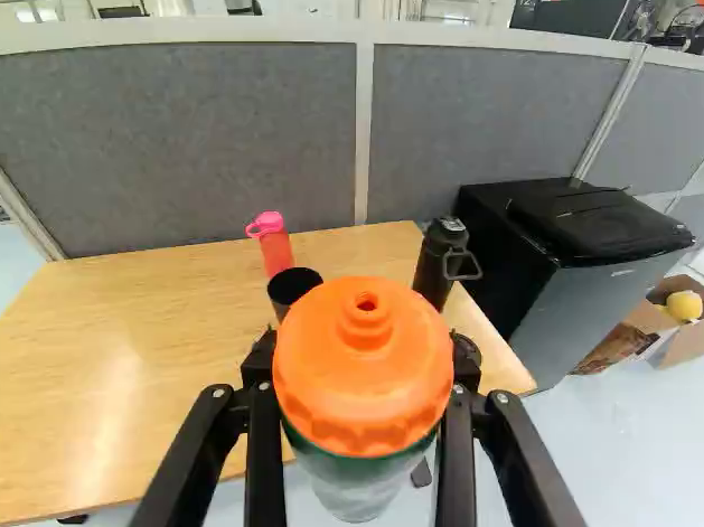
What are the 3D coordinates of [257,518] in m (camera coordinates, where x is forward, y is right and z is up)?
(0.074, -0.027, -0.074)

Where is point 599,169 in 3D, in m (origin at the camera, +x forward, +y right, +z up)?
(0.991, 0.949, 0.361)

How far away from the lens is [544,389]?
1.11 metres

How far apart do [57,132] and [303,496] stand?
118.6cm

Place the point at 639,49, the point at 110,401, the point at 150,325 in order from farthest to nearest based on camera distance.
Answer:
the point at 639,49 > the point at 150,325 > the point at 110,401

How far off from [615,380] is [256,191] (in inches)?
66.09

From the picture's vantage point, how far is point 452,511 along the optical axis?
75 millimetres

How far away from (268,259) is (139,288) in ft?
1.08

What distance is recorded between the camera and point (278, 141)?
0.71m

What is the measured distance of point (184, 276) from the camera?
27.13 inches

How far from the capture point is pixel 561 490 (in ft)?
0.26

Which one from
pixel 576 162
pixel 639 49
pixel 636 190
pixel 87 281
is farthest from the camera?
pixel 636 190

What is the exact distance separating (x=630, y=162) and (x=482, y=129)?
737 mm

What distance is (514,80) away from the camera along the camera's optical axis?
0.74 meters

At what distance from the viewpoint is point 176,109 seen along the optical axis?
617 mm

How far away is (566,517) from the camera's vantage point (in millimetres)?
72

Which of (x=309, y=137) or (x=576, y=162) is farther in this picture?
(x=576, y=162)

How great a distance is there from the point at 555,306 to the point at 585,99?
2.224 feet

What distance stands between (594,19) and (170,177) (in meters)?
1.48

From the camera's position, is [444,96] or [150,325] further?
[444,96]

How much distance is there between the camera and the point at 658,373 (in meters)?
1.15

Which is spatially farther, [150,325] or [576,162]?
[576,162]

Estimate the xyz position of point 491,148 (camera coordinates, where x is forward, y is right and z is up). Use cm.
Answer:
(85.4, 45.0, 37.0)
